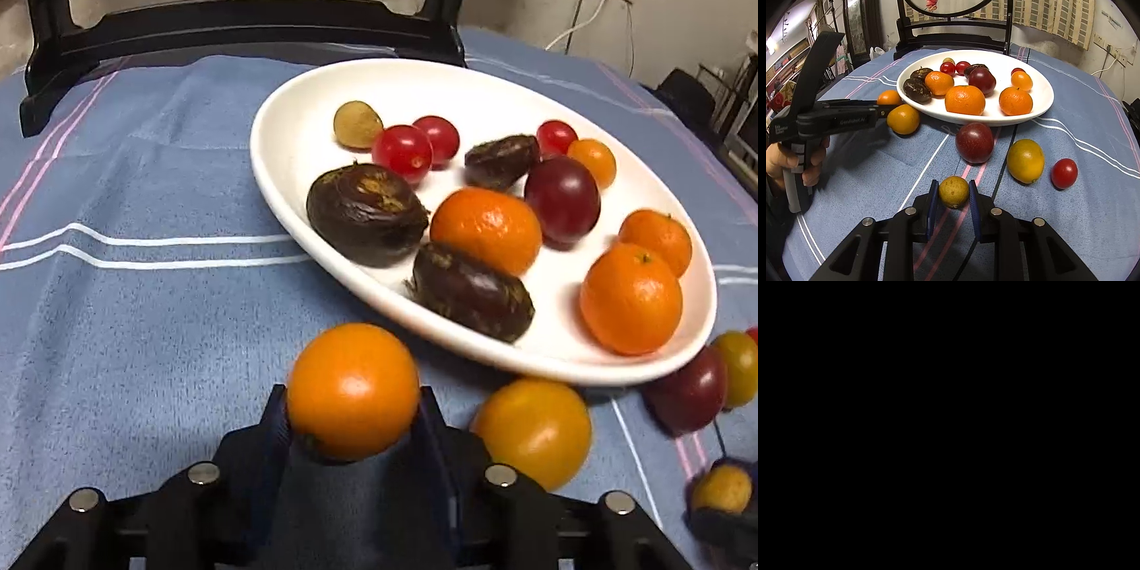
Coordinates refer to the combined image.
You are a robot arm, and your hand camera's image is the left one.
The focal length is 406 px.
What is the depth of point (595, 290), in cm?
13.3
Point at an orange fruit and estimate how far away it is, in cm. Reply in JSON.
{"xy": [351, 390], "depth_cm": 9.8}
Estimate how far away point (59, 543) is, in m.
0.051
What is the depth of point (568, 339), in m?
0.147
